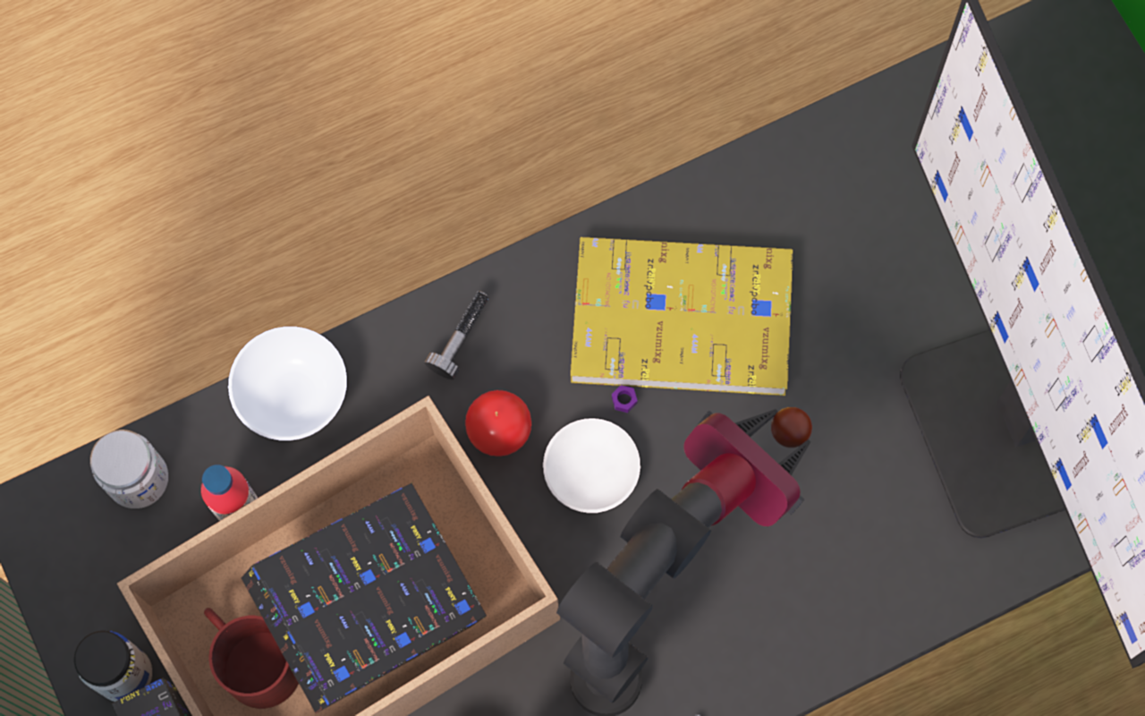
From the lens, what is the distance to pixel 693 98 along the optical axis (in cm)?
345.3

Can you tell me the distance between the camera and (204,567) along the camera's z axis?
2354 mm

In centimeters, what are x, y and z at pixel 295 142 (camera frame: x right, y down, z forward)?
(-44.1, -34.3, 344.2)

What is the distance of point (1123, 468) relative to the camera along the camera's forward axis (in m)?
2.015

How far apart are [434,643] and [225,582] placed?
27.4cm

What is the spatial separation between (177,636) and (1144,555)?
40.47 inches

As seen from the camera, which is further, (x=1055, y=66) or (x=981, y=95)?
(x=1055, y=66)

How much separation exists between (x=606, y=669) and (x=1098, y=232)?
0.810m

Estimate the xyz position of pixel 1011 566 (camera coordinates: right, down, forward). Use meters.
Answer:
(0.481, 0.228, 2.365)

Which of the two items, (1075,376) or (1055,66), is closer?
(1075,376)

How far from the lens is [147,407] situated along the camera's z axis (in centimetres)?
331.8

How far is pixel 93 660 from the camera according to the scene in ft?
7.335

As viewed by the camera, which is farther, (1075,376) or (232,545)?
(232,545)

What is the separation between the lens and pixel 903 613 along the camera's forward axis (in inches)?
92.58

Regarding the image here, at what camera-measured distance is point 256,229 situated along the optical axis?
11.155 feet

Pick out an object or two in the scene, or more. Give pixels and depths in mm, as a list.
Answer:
- bolt (456,340): 2424 mm
- bottle (225,490): 2260 mm

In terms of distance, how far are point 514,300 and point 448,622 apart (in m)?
0.405

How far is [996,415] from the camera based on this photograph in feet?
7.889
